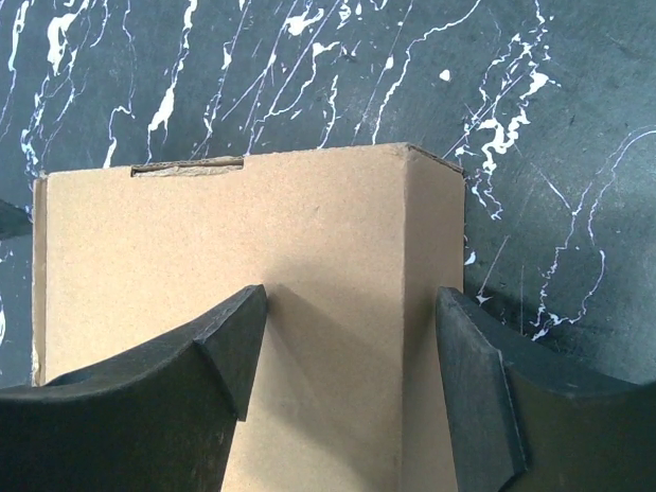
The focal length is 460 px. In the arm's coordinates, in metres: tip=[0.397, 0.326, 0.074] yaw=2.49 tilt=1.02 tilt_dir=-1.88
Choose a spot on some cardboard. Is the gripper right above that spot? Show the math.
Cardboard: pixel (329, 224)
Spot straight below the gripper: (347, 296)
Error right in the picture ≈ 0.000 m
Error up in the picture ≈ 0.023 m
Picture right, in the arm's axes = (cos(yaw), sin(yaw)) = (cos(2.49), sin(2.49)) = (-0.795, 0.606)
Picture up, in the arm's axes = (-sin(yaw), cos(yaw)) = (-0.606, -0.795)
Move = error right × picture right + error up × picture up = 0.000 × (-0.795, 0.606) + 0.023 × (-0.606, -0.795) = (-0.014, -0.018) m
Goal = tip + move = (0.397, 0.326) + (-0.014, -0.018) = (0.383, 0.308) m
Length of the move = √((-0.014)² + (-0.018)²) = 0.023 m
Lined up (within 0.02 m)? 0.023 ≥ 0.02, so no
